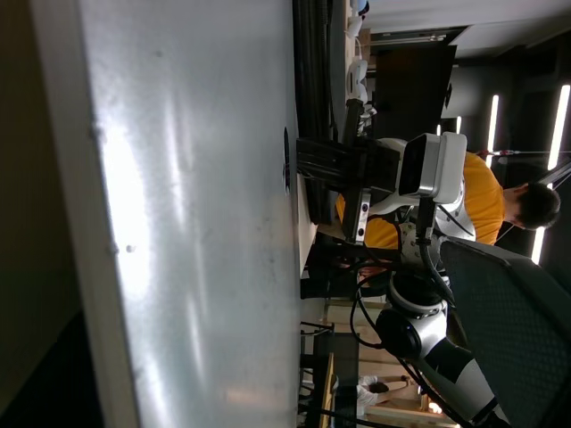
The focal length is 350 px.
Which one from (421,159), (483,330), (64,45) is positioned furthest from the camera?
(421,159)

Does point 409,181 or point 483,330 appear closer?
point 483,330

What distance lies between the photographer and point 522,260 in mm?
73

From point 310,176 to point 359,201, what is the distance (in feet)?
0.147

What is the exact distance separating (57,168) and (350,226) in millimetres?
239

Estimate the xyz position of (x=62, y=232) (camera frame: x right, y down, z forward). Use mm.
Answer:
(-44, 4, 68)

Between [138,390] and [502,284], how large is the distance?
0.241 ft

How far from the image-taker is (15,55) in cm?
6.0

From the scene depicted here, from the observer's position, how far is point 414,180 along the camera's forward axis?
0.241 m

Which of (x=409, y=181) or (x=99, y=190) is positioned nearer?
(x=99, y=190)

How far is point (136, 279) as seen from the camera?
60 millimetres

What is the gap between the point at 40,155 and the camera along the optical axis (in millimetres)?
65

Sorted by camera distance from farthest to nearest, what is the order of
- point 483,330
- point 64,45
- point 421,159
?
point 421,159, point 483,330, point 64,45

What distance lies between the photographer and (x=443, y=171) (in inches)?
9.24

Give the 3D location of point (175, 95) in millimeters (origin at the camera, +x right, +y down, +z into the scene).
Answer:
(-25, -26, 78)

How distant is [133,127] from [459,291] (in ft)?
0.281

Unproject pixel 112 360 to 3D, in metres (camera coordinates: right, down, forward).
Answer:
(-0.028, 0.024, 0.056)

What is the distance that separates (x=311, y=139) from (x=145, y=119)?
0.664 ft

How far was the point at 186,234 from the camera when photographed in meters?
0.077

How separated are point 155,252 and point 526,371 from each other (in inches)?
2.85

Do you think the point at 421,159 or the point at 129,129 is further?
the point at 421,159

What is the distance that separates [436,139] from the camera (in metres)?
0.232

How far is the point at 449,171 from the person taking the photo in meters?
0.235
